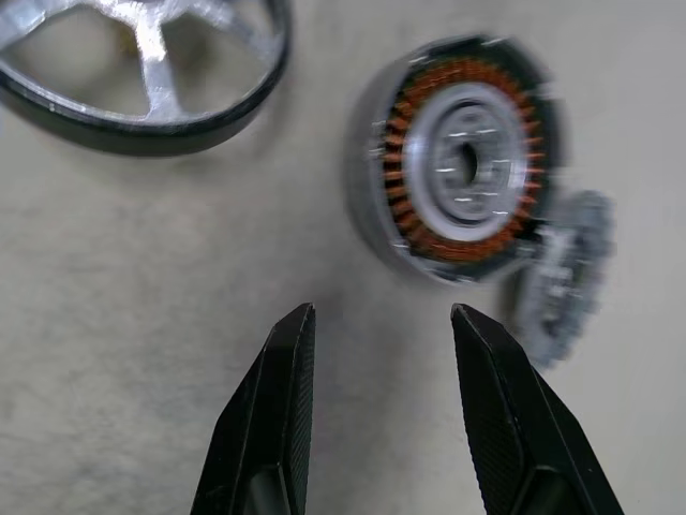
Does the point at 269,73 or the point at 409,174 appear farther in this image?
the point at 409,174

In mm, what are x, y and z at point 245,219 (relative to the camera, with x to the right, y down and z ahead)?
(-28, -11, 126)

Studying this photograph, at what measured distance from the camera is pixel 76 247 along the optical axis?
0.346 ft

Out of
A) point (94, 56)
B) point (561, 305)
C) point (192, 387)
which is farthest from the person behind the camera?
point (561, 305)

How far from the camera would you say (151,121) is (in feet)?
0.302

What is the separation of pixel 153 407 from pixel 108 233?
4.9 cm

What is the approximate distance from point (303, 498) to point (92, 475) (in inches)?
2.83

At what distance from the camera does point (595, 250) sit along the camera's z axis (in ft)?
0.615

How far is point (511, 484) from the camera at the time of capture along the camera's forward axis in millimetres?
63

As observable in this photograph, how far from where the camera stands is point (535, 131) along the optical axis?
0.158 meters

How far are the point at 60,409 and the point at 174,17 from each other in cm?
10.2

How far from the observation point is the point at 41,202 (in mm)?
100

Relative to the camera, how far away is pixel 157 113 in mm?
94

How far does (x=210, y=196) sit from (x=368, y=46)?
7.5cm

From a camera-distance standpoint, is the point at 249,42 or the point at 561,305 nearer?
the point at 249,42

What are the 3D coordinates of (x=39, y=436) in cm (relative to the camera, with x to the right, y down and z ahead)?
(-7.5, 4.5, 10.4)

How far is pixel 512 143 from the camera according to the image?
15.4 centimetres

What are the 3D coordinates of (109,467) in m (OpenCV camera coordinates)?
(-0.062, 0.057, 0.112)

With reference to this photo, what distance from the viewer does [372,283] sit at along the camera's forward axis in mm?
147

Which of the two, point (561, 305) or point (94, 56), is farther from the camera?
point (561, 305)

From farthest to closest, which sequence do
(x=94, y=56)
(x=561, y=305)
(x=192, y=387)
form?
1. (x=561, y=305)
2. (x=192, y=387)
3. (x=94, y=56)

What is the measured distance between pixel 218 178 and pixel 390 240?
59 mm

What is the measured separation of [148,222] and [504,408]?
0.317 ft
